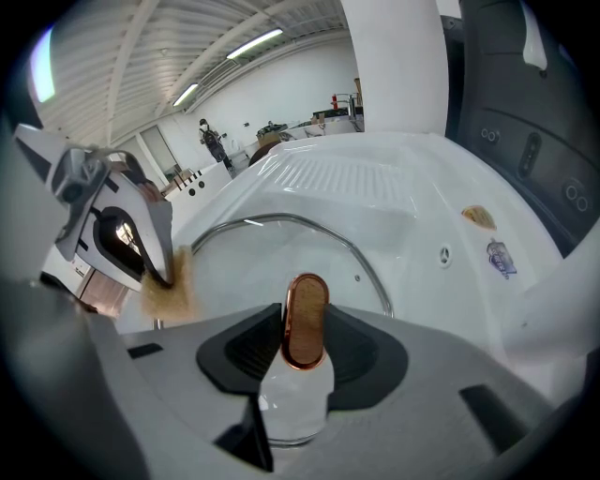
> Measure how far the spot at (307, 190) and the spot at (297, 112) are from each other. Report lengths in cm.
424.8 cm
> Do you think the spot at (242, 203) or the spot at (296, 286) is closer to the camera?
the spot at (296, 286)
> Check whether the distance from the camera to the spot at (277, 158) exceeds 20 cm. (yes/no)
yes
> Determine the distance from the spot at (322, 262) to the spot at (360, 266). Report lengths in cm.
7.2 cm
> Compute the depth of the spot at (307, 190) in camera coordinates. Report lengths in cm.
26.5 cm
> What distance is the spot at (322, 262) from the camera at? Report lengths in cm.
27.1 cm
